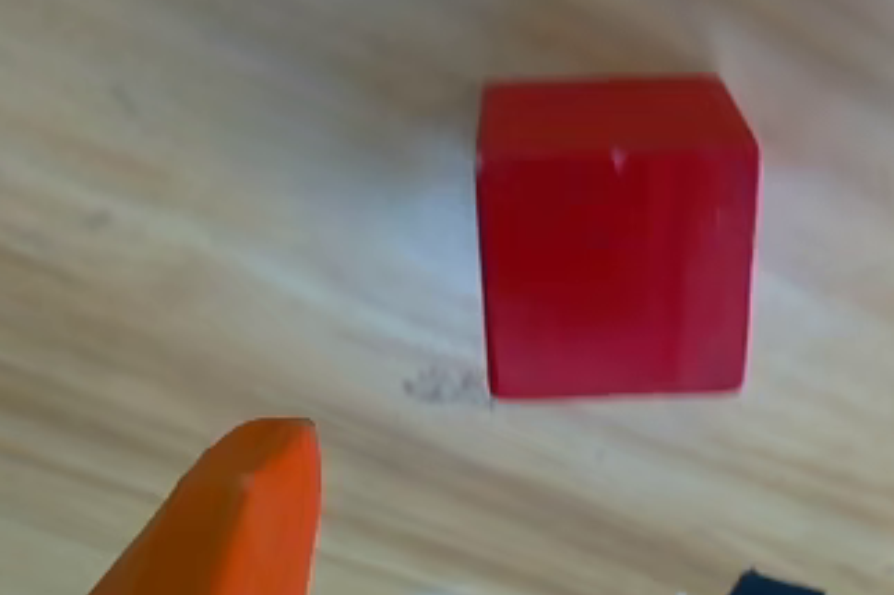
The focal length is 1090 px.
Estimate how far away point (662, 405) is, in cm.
21.8
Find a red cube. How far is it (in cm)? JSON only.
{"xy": [615, 239], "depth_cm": 15.5}
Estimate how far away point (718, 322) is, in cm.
16.3
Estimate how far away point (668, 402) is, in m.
0.217
